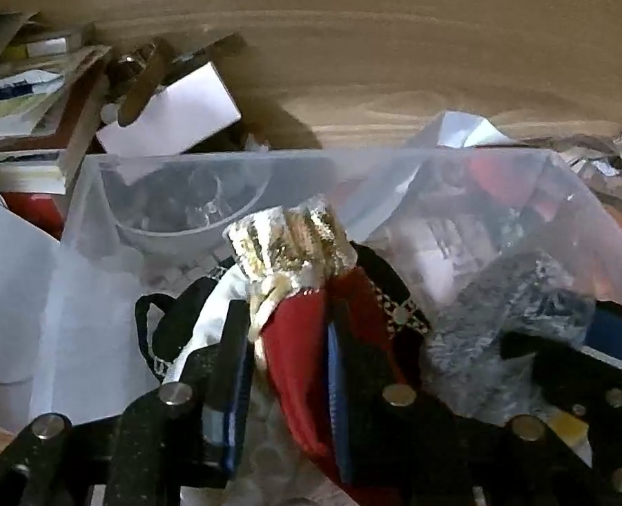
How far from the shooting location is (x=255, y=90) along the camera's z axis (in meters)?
0.272

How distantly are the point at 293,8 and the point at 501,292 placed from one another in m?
0.208

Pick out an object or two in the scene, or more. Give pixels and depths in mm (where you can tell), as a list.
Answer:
- clear plastic bin [223, 167]
- bag [499, 313]: 133 mm
- white box [167, 106]: 195 mm

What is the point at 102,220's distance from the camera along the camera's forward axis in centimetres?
17.1

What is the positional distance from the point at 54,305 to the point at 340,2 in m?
0.237

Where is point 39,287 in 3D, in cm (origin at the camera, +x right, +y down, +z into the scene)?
(-13.3, 2.1, 17.8)

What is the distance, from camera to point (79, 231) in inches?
5.49

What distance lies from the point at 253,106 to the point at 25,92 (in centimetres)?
16.4

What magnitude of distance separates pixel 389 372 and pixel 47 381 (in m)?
0.092

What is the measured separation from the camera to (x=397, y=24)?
0.835 feet

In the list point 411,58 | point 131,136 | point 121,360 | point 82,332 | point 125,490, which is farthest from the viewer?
point 411,58

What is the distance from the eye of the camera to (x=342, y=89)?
11.20 inches

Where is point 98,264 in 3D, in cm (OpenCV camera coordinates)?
(-8.6, 0.6, 15.7)

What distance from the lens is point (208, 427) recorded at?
0.250 ft

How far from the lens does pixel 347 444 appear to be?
0.074m

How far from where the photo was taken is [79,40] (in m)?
0.190

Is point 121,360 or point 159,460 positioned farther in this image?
point 121,360

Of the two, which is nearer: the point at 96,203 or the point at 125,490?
the point at 125,490
